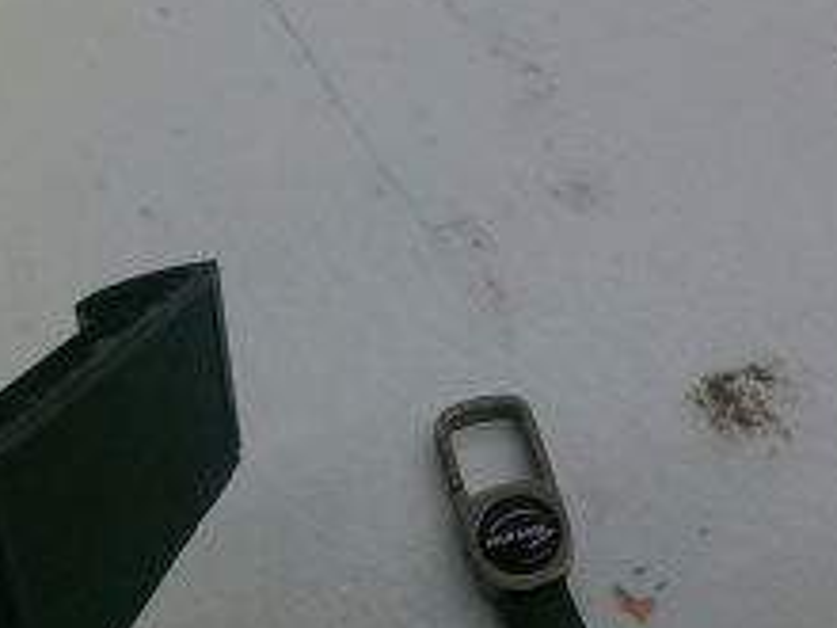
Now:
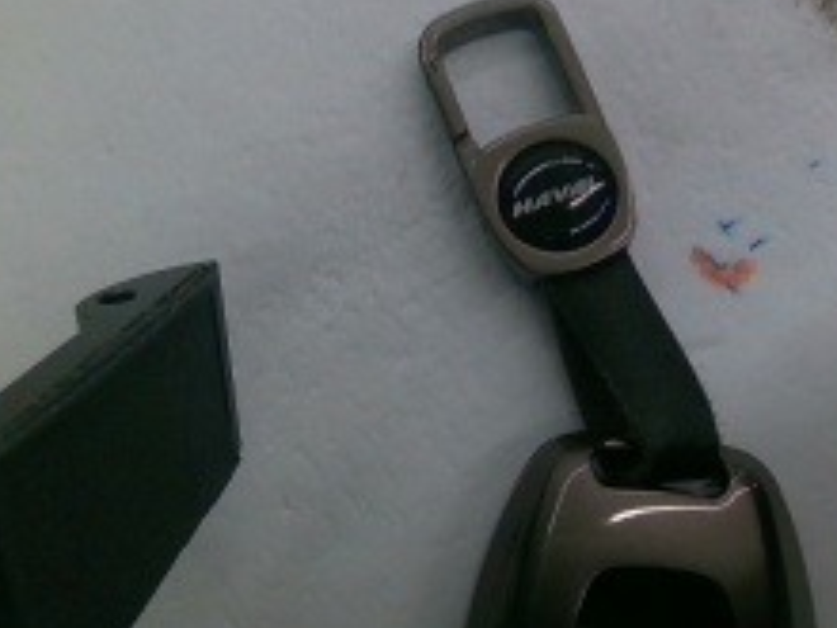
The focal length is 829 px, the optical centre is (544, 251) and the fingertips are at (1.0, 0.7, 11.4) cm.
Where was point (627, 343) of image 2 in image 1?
out of view
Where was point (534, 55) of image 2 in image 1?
[513, 437]
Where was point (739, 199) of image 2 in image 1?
[650, 552]
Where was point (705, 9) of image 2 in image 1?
[632, 416]
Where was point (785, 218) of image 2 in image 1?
[682, 569]
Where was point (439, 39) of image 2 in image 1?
[450, 420]
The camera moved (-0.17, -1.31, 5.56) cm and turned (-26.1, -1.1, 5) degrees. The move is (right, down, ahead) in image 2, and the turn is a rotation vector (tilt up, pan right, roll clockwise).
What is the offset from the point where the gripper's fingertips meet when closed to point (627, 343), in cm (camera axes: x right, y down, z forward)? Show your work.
Same point in image 1: out of view, so can't triangulate
Depth by eye ~ 10.2 cm
Right of the camera = (x - centre x) * depth / focal length = (627 - 544) * 10.2 / 829 = 1.0 cm
Down from the camera = (y - centre y) * depth / focal length = (343 - 251) * 10.2 / 829 = 1.1 cm
Offset = (right, down, depth) - fingertips = (1.0, 1.1, 10.2) - (1.0, 0.7, 11.4) = (0.0, 0.4, -1.2) cm
Is that point where the fingertips would close? yes
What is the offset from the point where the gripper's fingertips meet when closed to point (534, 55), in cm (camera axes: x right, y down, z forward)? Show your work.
Same point in image 1: (513, 437)
Lens distortion: small
Corrected for the turn = (513, 437) rotated by (26.1, 1.1, -5) degrees = (529, 54)
Shift in x = 529 - 534 = -5 px, too small to triangulate
Depth by eye ~ 12.4 cm
Right of the camera = (x - centre x) * depth / focal length = (534 - 544) * 12.4 / 829 = -0.1 cm
Down from the camera = (y - centre y) * depth / focal length = (55 - 251) * 12.4 / 829 = -2.9 cm
Offset = (right, down, depth) - fingertips = (-0.1, -2.9, 12.4) - (1.0, 0.7, 11.4) = (-1.1, -3.6, 1.0) cm
Is that point where the fingertips would close? no
